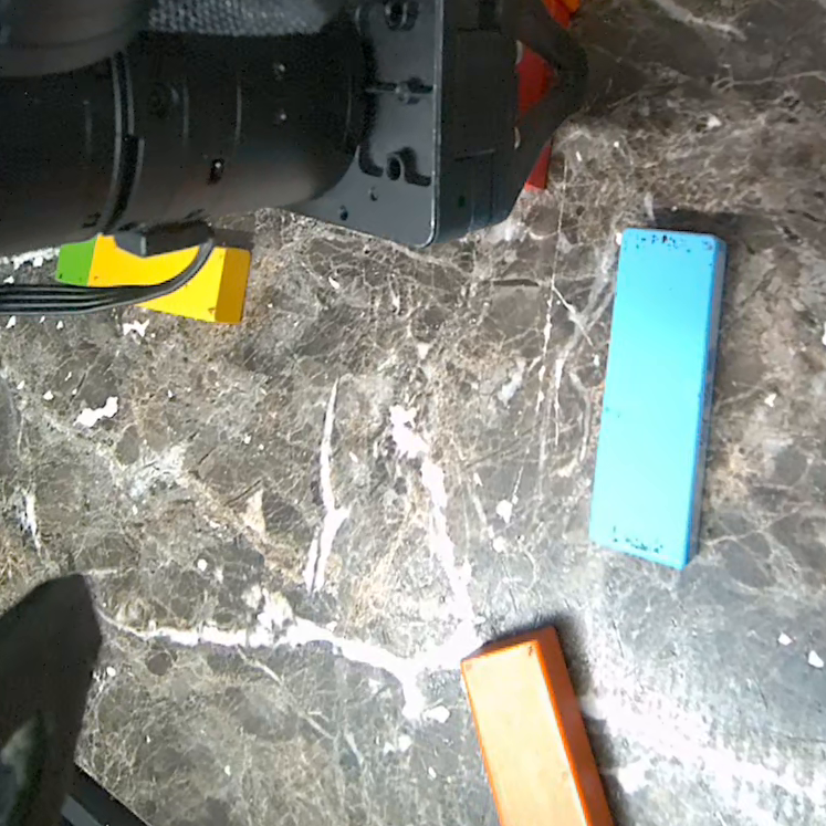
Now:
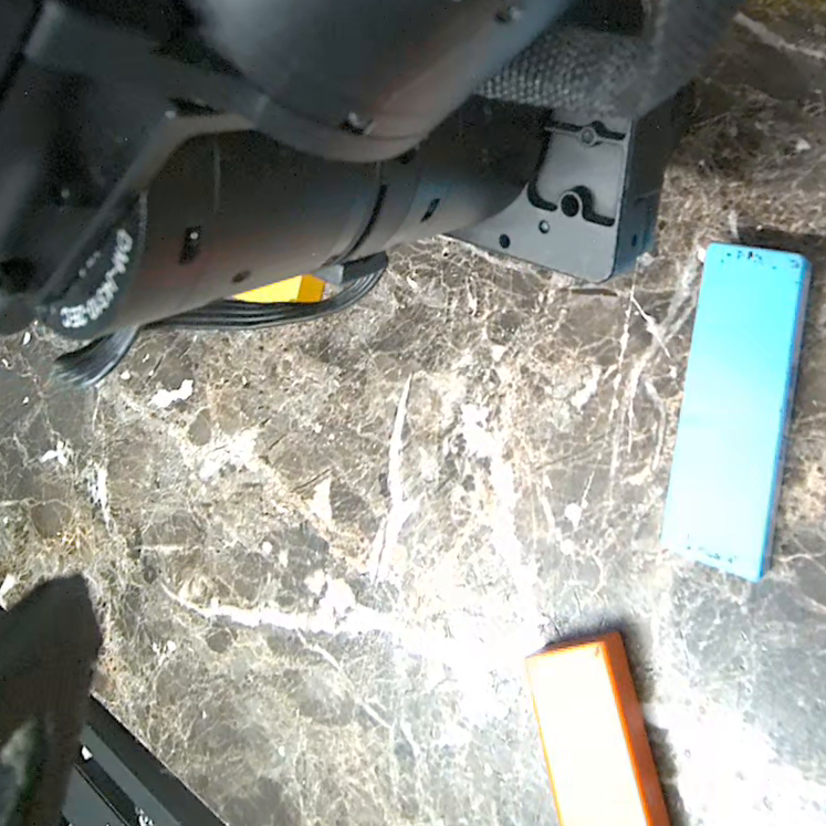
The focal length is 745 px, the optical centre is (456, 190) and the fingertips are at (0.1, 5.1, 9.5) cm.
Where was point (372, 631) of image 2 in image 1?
[311, 643]
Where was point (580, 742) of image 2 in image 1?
[517, 739]
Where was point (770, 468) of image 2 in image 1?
[692, 451]
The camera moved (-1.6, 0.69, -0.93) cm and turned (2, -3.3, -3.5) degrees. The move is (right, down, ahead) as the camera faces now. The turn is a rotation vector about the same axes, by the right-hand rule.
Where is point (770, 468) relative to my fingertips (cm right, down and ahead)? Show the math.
Match in image 1: (692, 451)
Lens distortion: small
Without the rotation = (692, 451) rotated by (-2, 3.3, 3.5) degrees = (726, 502)
Parallax in x = 726 − 770 = -44 px
Pixels from centre = 726 − 456 = 270 px
Depth = (focal length × move right − pixels from centre × move ahead) / parallax = (745 × (-1.6) − 270 × (-0.93)) / (-44) = (-1192 − (-251.1)) / (-44) = -940.9 / (-44) = 21.4 cm
Right of the camera ≈ 9.0 cm
Down from the camera ≈ 7.4 cm
Offset = (right, down, depth) − fingertips = (9.0, 7.4, 21.4) − (0.1, 5.1, 9.5) = (8.9, 2.3, 11.9) cm
Between the fingers? no
